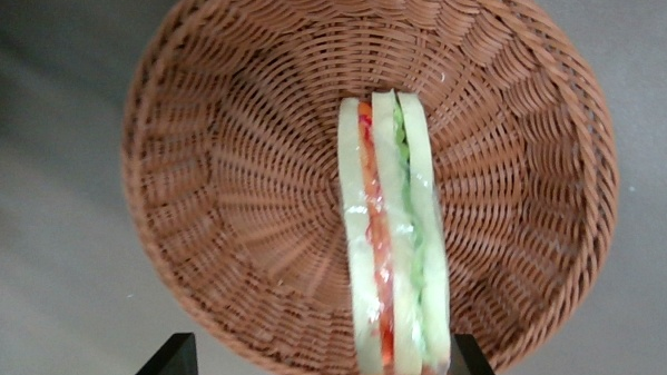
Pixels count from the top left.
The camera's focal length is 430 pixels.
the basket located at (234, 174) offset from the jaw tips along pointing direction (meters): 0.151
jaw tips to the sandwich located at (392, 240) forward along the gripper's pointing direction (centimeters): 5.8
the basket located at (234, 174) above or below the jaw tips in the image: above
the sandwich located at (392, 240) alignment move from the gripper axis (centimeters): 2.9 to the right, then 2.3 up
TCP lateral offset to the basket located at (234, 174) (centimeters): 7.5 to the left
